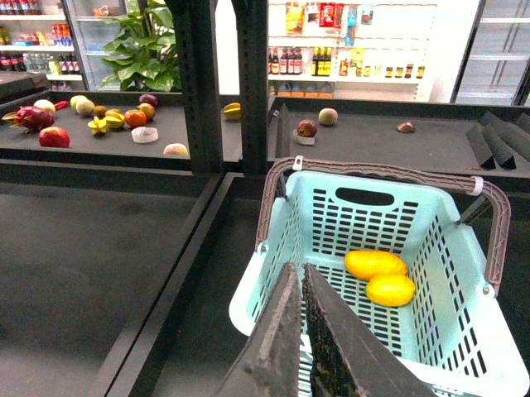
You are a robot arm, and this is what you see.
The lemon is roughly 56 mm across.
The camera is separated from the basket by 648 mm.
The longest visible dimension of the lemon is 84 mm.
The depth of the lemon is 581 mm.
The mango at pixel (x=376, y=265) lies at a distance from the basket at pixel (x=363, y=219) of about 90 mm.
